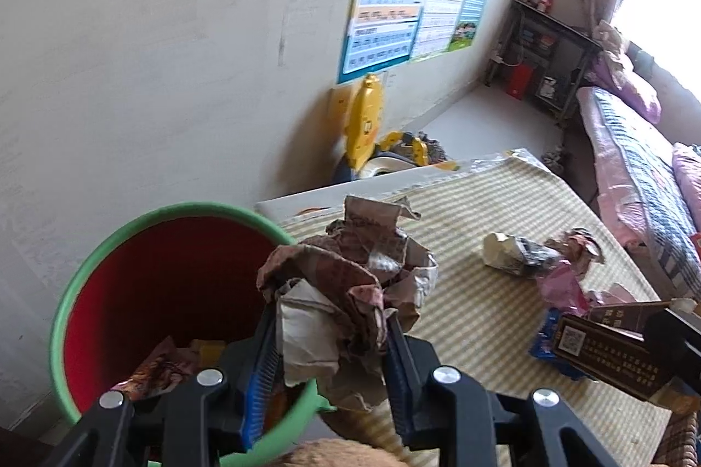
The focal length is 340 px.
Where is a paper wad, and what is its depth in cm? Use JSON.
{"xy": [337, 286], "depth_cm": 10.1}
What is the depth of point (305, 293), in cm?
10.0
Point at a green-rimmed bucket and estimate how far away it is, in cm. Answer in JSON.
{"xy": [179, 271], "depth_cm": 33.2}
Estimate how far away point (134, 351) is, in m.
0.32
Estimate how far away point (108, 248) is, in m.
0.27
